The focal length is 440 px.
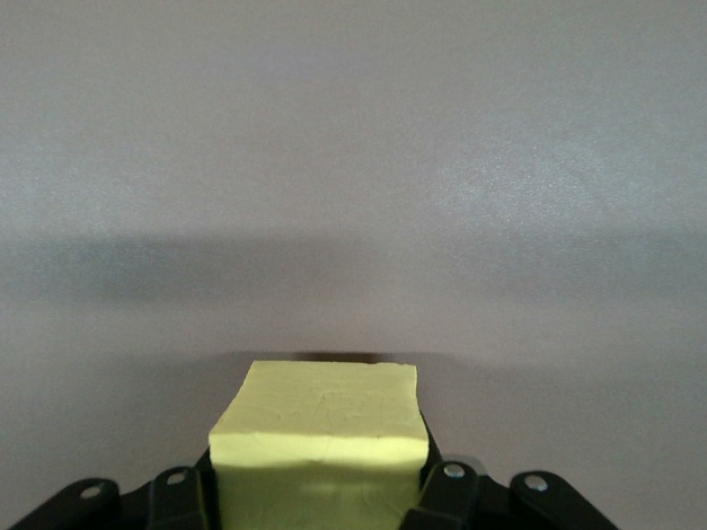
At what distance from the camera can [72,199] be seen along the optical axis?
0.19 metres

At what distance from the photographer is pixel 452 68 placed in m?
0.18

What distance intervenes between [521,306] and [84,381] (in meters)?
0.20

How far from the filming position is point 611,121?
18.3 cm

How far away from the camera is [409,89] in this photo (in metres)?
0.18

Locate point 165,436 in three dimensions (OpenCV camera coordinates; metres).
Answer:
(-0.086, 0.078, 0.197)

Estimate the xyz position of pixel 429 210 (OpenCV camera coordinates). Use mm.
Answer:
(32, -23, 187)

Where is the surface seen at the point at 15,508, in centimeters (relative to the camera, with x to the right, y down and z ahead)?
(-15.7, 11.3, 20.2)

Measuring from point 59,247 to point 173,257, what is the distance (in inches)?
1.98

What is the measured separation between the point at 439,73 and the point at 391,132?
3.1 cm

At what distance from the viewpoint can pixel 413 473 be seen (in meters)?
0.11

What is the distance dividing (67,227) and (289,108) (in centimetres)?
10.9

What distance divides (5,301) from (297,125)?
0.495 ft

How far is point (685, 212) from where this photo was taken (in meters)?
0.19

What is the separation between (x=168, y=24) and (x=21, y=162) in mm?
86

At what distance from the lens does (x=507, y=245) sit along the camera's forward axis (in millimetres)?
188

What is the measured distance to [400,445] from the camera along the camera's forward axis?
109mm

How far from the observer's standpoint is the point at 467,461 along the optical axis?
7.76 inches
